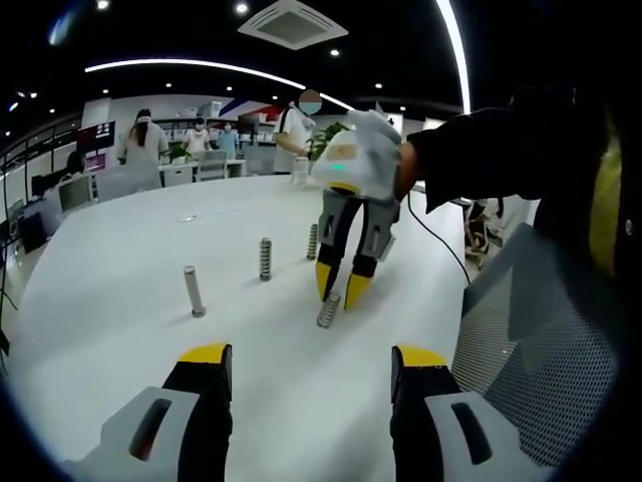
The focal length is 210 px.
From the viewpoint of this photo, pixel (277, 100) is 489 centimetres away.
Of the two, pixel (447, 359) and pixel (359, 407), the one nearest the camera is pixel (359, 407).
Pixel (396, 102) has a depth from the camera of 390 centimetres.
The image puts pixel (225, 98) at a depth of 406 centimetres.
